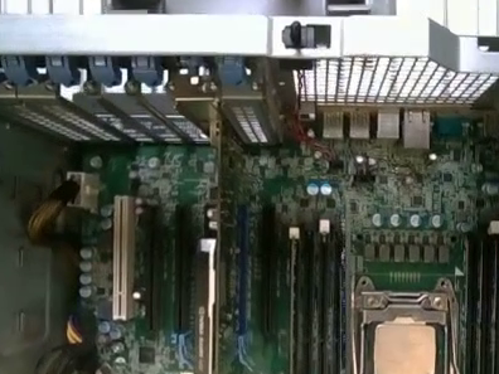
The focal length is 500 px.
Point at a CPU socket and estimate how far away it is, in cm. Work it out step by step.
Pixel: (405, 340)
Edge pixels: (353, 348), (456, 350)
Apparent span = √((456 - 353)² + (350 - 348)²) = 103 px
True span ≈ 7.2 cm
Depth = focal length × true span / apparent span = 500 × 7.2 / 103 = 35.0 cm
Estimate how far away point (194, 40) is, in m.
0.201
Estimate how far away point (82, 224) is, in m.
0.353
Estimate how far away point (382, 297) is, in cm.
34.8
